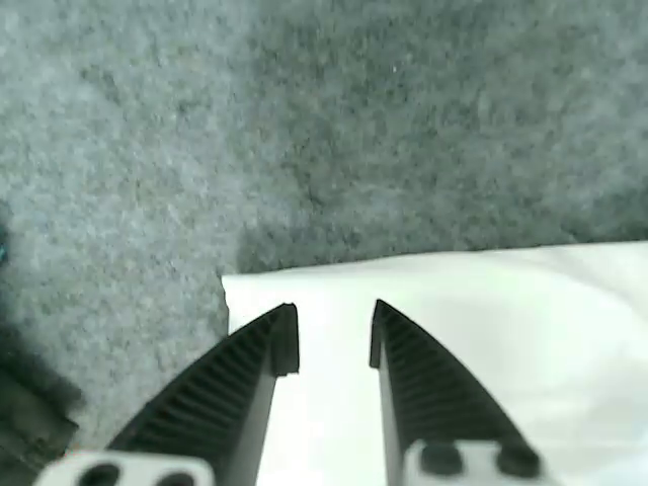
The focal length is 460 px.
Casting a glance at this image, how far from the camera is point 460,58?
0.15m

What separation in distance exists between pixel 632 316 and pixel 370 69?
0.404ft

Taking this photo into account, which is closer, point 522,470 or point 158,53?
point 522,470

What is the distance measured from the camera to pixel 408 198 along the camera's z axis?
0.525 ft

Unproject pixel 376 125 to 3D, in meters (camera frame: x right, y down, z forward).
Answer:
(0.020, -0.038, 0.153)

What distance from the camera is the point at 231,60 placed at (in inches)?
5.76

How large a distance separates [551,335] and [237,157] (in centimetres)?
12.7

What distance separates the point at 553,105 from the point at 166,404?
144 mm

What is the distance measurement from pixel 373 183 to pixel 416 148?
0.02 metres

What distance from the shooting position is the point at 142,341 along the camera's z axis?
0.576 feet

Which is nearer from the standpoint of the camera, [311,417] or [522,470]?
[522,470]

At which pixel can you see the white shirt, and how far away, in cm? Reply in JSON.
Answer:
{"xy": [486, 325], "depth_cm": 16.6}

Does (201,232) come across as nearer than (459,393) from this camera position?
No

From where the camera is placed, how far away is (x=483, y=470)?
7.2 cm

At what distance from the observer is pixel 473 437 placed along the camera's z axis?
7.9 centimetres

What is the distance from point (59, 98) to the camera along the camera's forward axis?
5.90 inches

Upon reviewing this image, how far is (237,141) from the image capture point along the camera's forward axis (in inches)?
5.97

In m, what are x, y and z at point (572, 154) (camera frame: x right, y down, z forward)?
(0.087, -0.029, 0.156)
